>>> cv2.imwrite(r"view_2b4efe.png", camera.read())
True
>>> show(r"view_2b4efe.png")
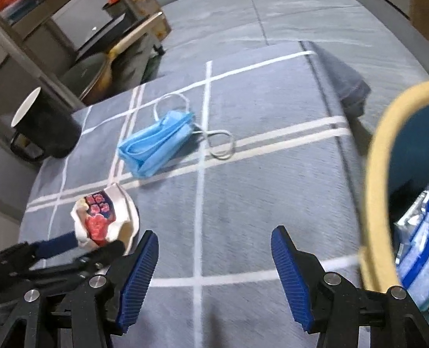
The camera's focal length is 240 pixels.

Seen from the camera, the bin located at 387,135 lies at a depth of 5.6 inches.
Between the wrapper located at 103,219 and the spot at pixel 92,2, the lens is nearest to the wrapper located at 103,219.
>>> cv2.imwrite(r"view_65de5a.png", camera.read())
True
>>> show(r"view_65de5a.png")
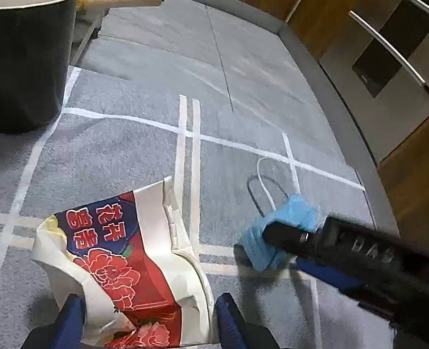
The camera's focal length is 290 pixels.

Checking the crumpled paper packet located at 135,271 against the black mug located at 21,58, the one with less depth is the crumpled paper packet.
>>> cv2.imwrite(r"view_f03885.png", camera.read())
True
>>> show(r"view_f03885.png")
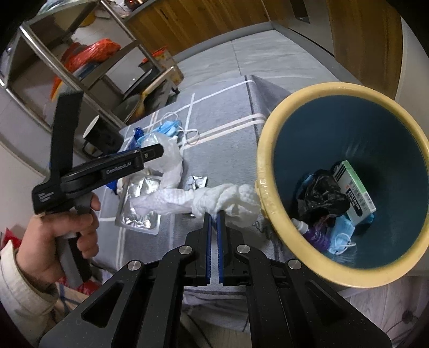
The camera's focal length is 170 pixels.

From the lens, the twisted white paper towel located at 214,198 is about 4.7 inches away.
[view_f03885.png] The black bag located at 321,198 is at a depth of 9.8 inches.
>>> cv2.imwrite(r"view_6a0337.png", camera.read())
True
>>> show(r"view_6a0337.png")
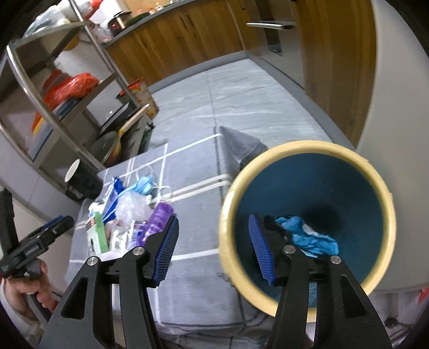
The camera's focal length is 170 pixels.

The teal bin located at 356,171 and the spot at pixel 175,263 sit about 12.7 inches from each other.
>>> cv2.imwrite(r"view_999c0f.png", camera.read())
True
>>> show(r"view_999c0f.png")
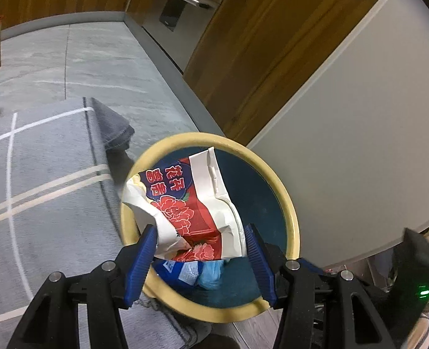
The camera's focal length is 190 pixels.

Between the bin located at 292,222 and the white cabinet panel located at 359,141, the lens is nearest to the white cabinet panel.
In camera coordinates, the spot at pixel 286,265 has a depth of 2.8 inches.
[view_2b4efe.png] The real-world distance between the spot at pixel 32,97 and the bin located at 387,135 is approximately 18.2 inches.
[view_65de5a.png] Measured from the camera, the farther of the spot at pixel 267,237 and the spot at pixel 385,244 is the spot at pixel 267,237.
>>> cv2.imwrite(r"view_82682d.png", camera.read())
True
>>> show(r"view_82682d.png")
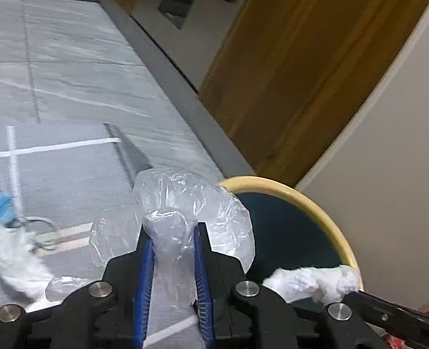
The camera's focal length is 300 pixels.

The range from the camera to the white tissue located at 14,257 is 7.7 inches.
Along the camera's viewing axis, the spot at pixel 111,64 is 37.9 inches out.
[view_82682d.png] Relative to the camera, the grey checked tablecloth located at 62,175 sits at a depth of 11.9 inches.
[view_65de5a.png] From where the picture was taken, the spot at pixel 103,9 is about 18.9 inches away.
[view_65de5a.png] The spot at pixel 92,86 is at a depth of 10.4 inches.
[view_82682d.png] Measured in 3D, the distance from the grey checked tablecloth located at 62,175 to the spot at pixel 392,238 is 17.9 inches.
